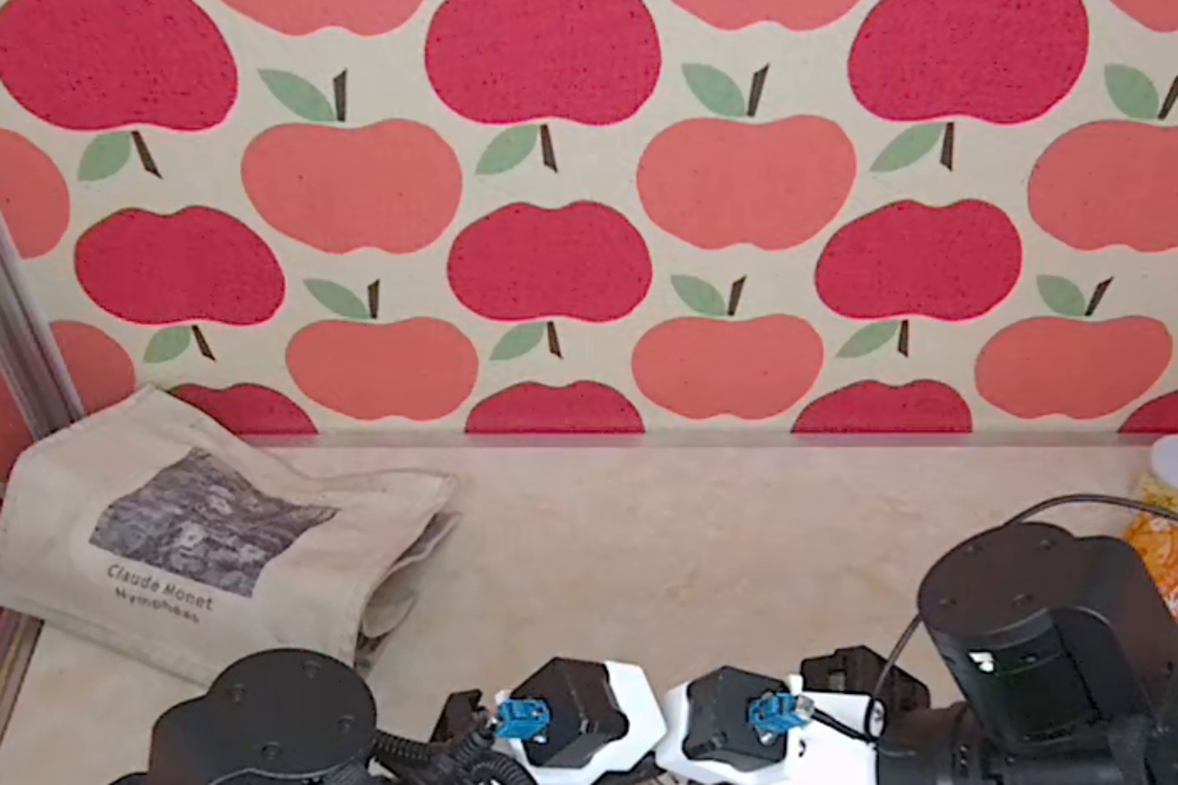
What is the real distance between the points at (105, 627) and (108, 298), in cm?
31.5
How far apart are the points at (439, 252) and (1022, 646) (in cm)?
83.5
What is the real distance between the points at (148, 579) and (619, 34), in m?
0.590
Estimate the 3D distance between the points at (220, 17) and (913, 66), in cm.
55.3
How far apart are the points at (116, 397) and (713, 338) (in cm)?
58.4
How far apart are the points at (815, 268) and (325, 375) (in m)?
0.490
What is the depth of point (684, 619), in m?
1.109
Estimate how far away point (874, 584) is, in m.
1.128
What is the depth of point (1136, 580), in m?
0.391
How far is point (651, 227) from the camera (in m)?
1.112
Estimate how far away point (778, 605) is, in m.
1.110
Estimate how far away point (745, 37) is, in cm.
98.7
